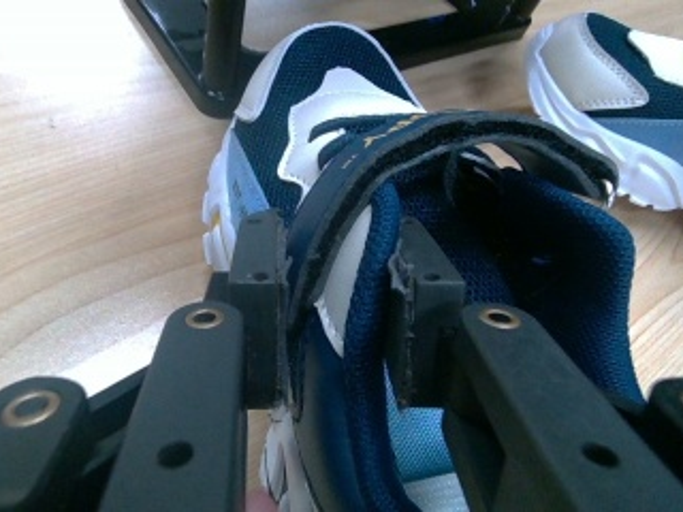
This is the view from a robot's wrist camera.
Operator: The spot at pixel (562, 282) — depth in cm? Format: JSON
Robot: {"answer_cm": 10.2}
Operator: What's the extra depth of the spot at pixel (515, 237) beyond the spot at pixel (167, 457) in cm? Format: JSON
Robot: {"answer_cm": 5.9}
Operator: How far away from the viewer does the spot at pixel (348, 321) sit in cm? Format: JSON
Robot: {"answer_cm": 8.9}
Operator: For my depth test, please say which of the spot at pixel (647, 101) and the spot at pixel (398, 88) is the farther object. Format: JSON
Robot: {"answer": "spot at pixel (647, 101)"}
Operator: If I'm looking through this camera, how far away is the spot at pixel (440, 94) in cm? Format: JSON
Robot: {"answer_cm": 29.6}
Operator: What is the direct line distance between the spot at pixel (562, 282) and the spot at pixel (348, 321) in cm? Format: JSON
Robot: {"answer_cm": 4.7}
